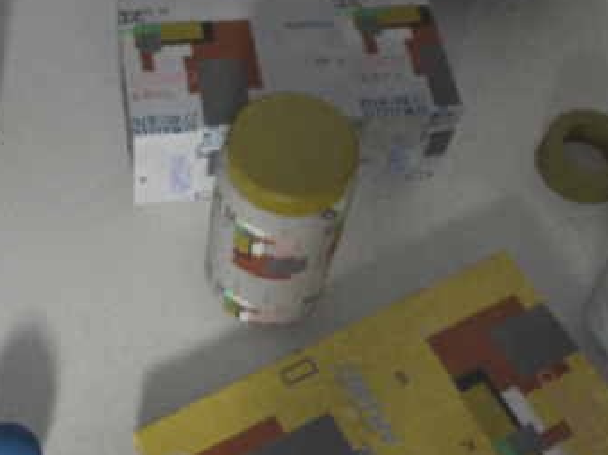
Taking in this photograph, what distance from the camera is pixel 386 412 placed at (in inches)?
19.90

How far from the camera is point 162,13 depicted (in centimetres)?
54.6

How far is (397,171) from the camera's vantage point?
0.58m

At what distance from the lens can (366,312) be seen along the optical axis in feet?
1.80
